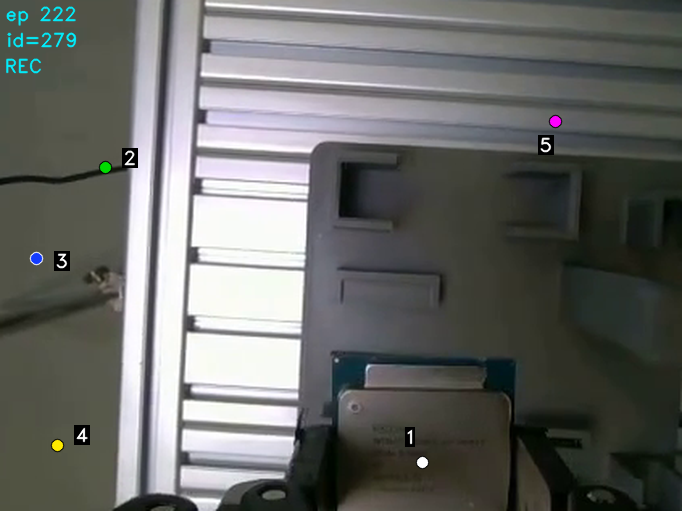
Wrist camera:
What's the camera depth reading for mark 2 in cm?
123
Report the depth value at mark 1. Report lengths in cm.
15
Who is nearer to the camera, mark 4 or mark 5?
mark 5
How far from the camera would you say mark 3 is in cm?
124
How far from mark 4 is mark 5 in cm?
120
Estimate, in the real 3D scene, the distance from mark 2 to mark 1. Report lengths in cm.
119
